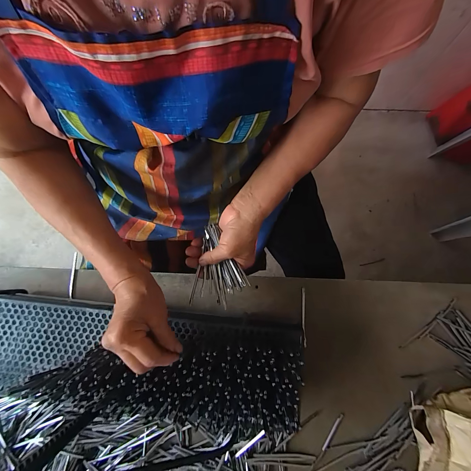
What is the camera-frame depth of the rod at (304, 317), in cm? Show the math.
Edge pixels: (303, 287), (304, 347)
Physical span parallel to the image plane ≈ 11.2 cm
Span in pixels = √((304 - 303)² + (347 - 287)²) = 60 px
Focal length ≈ 230 px
Distance from the camera = focal length × physical span / span in pixels = 230 × 11.2 / 60 = 42.9 cm
